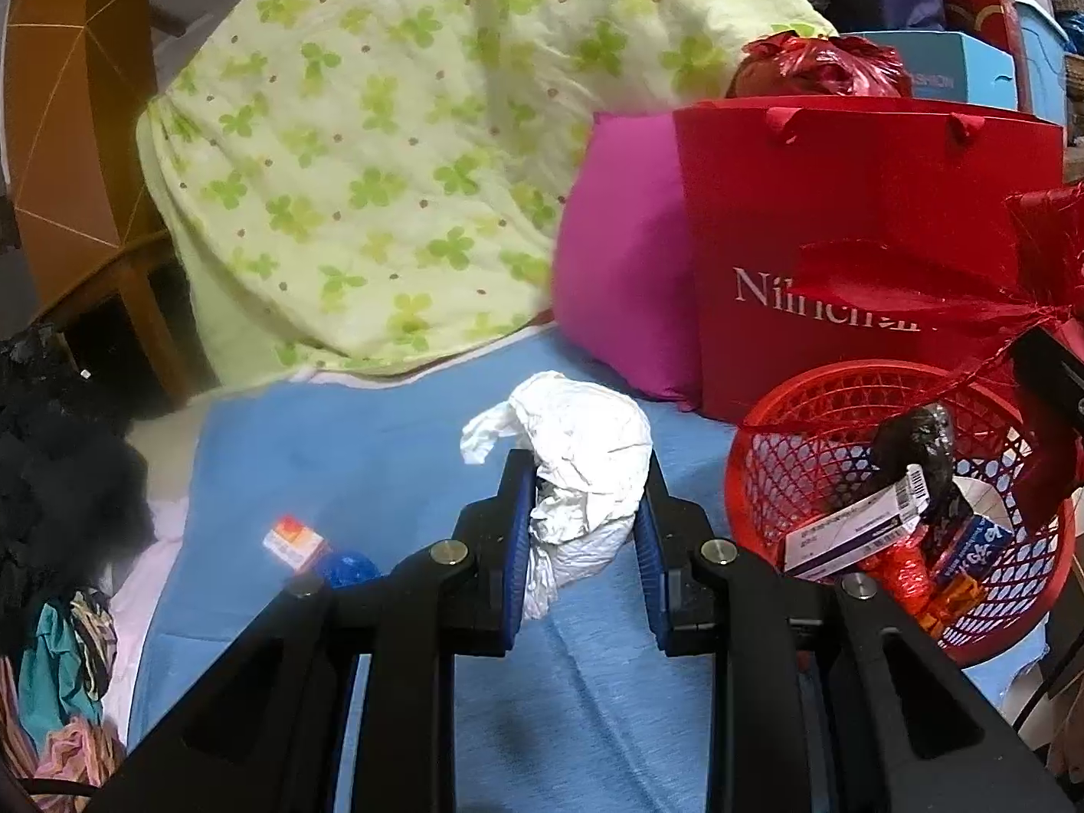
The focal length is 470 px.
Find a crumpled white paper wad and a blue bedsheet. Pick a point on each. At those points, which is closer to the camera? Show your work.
Crumpled white paper wad: pixel (585, 461), depth ≈ 10.7 cm
Blue bedsheet: pixel (593, 683), depth ≈ 26.7 cm
Compare the depths: 10.7 < 26.7
Closer: crumpled white paper wad
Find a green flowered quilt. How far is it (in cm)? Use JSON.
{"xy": [409, 124], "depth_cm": 91.8}
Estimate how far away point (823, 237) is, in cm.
30.9
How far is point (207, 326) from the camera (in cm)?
89.7
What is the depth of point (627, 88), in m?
0.689
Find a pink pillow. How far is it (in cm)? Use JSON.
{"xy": [623, 254], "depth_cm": 54.8}
